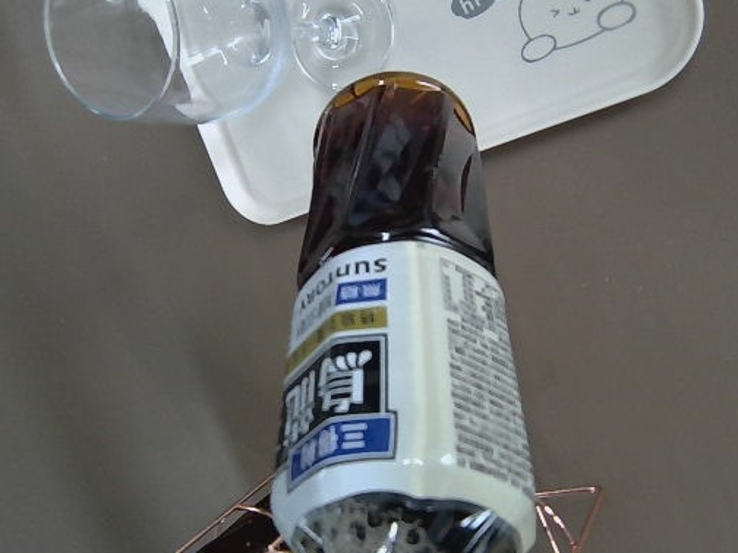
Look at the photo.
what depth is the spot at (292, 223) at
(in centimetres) 47.2 cm
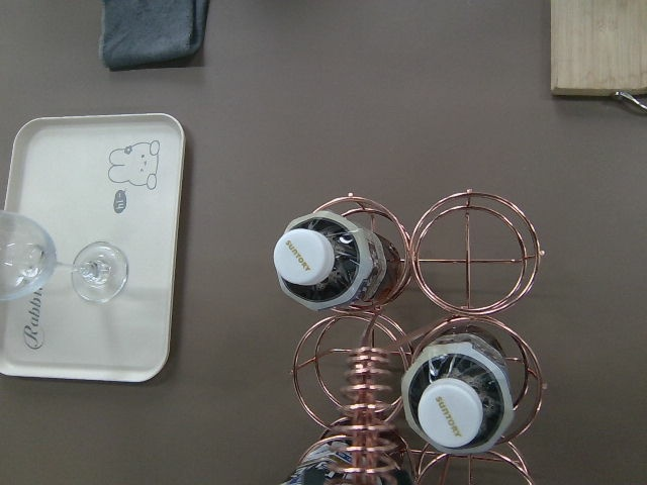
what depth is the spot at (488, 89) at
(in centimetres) 51.6 cm
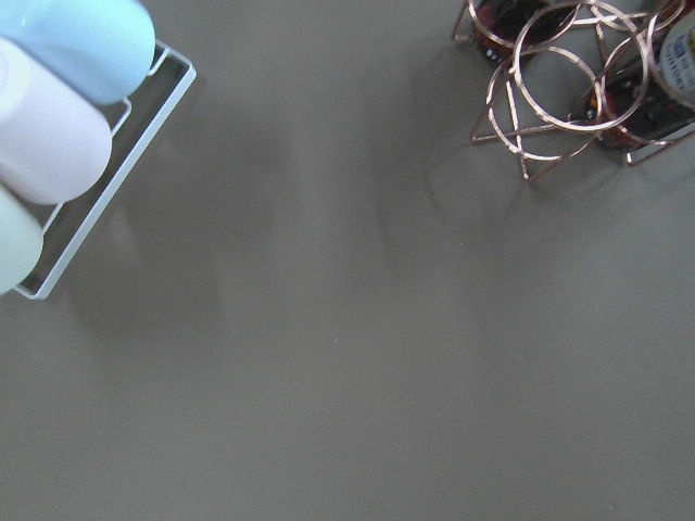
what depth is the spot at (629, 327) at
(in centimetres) 35.3 cm
